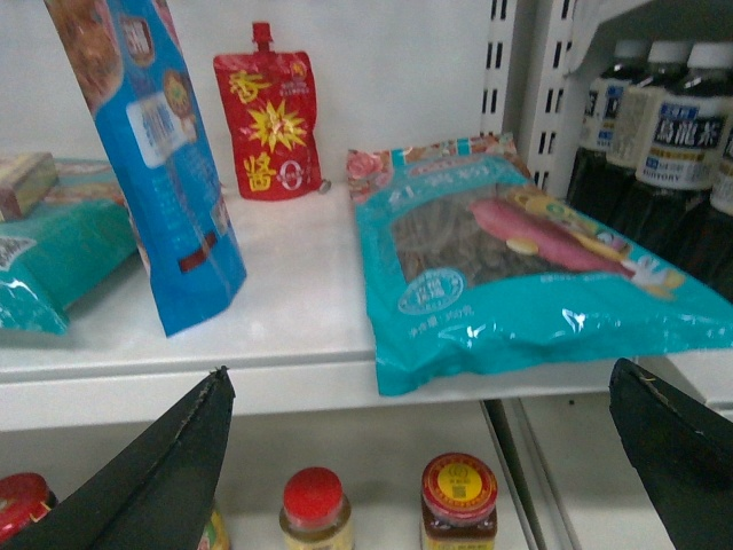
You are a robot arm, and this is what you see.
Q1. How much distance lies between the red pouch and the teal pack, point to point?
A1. ~321 mm

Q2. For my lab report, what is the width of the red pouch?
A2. ~96 mm

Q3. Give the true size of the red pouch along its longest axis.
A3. ~174 mm

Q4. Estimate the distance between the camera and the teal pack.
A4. ~290 mm

